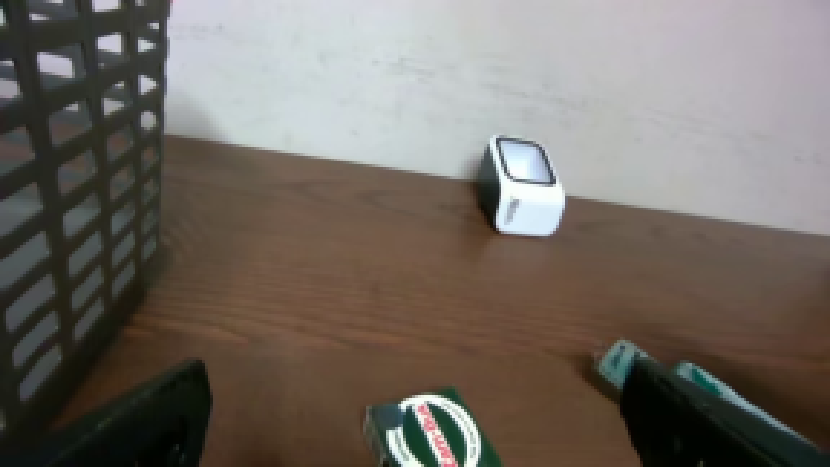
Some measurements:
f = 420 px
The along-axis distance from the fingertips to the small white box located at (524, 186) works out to sixteen inches.
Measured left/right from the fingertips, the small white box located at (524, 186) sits five inches to the right.
